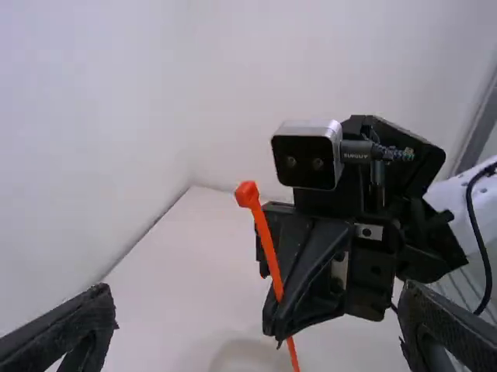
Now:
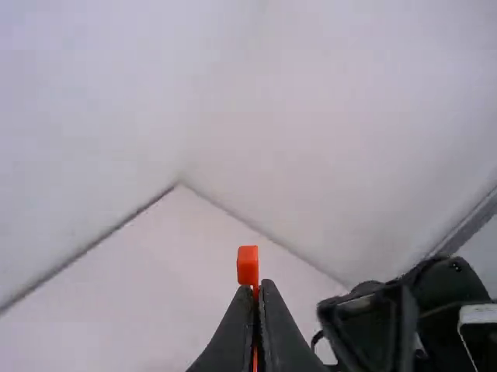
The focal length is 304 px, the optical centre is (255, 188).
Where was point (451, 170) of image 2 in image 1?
[446, 62]
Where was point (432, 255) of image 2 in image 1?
[461, 157]
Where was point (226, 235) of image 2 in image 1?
[247, 214]
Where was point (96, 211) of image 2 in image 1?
[108, 225]
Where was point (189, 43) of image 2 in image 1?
[128, 40]
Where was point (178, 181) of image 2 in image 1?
[189, 183]
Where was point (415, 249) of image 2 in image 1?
hidden
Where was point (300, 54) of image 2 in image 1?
[247, 14]
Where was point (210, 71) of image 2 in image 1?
[167, 64]
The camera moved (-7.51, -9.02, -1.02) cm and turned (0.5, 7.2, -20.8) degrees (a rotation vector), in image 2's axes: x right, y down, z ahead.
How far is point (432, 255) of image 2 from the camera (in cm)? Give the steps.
Match in image 1: (461, 157)
Lens distortion: small
With the camera's turn undone = (461, 157) rotated by (-0.5, -7.2, 20.8) degrees = (407, 225)
Shift in y = 225 − 255 = -30 px
Pixels from centre = 225 − 188 = 37 px
Depth = (focal length × move down − pixels from centre × move ahead) / shift = (304 × (-9.02) − 37 × (-1.02)) / (-30) = (-2742.08 − (-37.74)) / (-30) = -2704.34 / (-30) = 90.1 cm
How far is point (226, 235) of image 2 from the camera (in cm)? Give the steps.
Match in image 1: (247, 214)
Lens distortion: small
With the camera's turn undone = (247, 214) rotated by (-0.5, -7.2, 20.8) degrees = (200, 205)
Shift in y = 205 − 235 = -30 px
Pixels from centre = 205 − 188 = 17 px
Depth = (focal length × move down − pixels from centre × move ahead) / shift = (304 × (-9.02) − 17 × (-1.02)) / (-30) = (-2742.08 − (-17.34)) / (-30) = -2724.74 / (-30) = 90.8 cm
